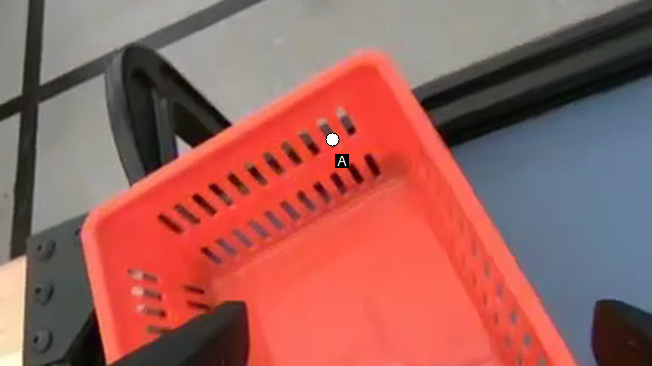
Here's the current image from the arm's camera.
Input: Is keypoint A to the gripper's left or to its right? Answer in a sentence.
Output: Pretty sure it's left.
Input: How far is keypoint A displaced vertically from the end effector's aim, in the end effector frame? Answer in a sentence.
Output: You need 1.9 cm up.
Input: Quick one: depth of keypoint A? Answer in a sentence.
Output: It's about 19.2 cm away.
